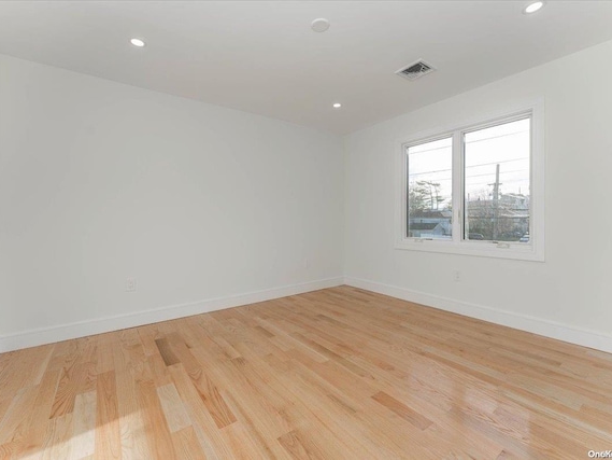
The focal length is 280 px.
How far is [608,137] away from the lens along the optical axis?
2.29 meters

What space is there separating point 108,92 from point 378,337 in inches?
139

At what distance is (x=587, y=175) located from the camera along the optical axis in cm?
239

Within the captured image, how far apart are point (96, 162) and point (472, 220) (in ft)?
13.2

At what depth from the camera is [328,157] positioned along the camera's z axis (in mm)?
4572

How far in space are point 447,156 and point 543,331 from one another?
2.08 meters

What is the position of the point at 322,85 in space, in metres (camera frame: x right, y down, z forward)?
(0.17, -1.52, 2.96)

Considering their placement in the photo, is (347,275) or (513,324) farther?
(347,275)

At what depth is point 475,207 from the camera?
321cm

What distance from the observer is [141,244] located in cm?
295

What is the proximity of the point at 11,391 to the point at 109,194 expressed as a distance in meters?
1.71

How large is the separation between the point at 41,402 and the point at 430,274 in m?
3.68

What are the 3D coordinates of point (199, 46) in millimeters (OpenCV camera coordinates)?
(-867, -1489, 2283)

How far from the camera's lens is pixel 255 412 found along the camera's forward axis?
157cm

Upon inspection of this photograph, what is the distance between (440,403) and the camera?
165 cm

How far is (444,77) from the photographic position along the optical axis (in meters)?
2.81

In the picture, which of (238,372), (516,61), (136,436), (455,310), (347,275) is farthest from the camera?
(347,275)

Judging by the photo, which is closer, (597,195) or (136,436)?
(136,436)

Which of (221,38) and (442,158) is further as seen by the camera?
(442,158)

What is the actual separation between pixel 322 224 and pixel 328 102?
5.96 feet

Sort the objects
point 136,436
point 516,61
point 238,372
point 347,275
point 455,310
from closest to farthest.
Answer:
1. point 136,436
2. point 238,372
3. point 516,61
4. point 455,310
5. point 347,275

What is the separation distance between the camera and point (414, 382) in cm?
186

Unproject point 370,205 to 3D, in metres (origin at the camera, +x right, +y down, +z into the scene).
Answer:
(0.99, -0.38, 4.31)
